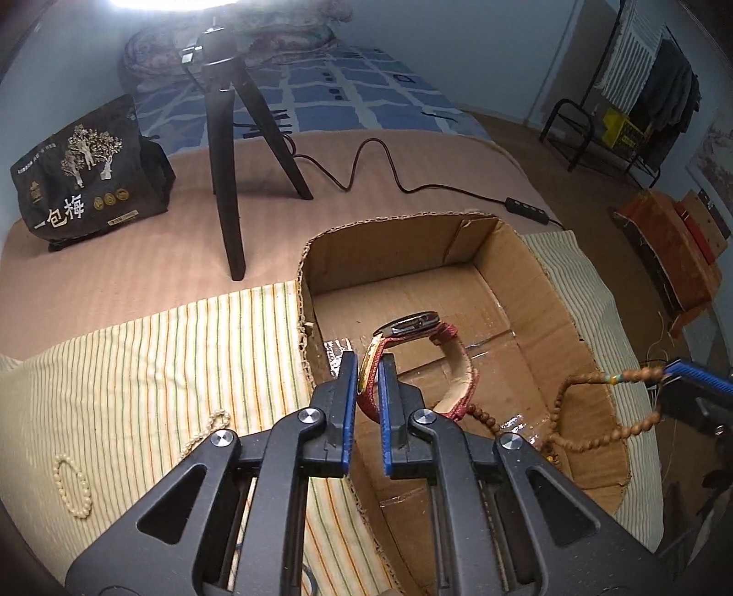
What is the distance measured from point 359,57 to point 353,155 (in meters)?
0.847

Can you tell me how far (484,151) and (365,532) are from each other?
1.749 feet

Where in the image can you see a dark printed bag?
[82,169]

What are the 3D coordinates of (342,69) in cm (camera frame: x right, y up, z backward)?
(-7.3, 65.1, -64.9)

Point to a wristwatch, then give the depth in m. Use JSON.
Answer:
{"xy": [414, 327], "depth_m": 0.119}

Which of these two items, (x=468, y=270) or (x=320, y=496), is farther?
(x=468, y=270)

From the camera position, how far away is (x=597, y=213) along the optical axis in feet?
3.473

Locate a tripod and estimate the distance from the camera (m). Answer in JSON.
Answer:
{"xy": [228, 151], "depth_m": 0.171}

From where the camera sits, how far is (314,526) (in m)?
0.131

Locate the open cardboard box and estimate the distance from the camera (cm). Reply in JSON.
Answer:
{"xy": [544, 293], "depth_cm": 18.7}

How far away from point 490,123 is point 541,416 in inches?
67.95

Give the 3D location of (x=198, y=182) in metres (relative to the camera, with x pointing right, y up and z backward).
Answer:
(-0.211, 0.133, -0.288)

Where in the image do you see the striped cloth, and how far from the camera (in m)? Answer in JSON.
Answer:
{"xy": [160, 358], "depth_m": 0.172}

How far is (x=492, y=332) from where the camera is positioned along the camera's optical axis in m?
0.218

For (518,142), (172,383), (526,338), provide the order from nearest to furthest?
(172,383), (526,338), (518,142)

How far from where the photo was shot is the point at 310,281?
0.199 m

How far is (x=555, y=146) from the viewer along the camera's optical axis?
51.62 inches

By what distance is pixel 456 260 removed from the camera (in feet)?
0.810

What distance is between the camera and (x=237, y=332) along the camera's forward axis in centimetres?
19.6

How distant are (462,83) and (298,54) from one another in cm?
107.6

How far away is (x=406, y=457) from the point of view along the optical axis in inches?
2.59

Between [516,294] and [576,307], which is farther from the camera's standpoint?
[576,307]
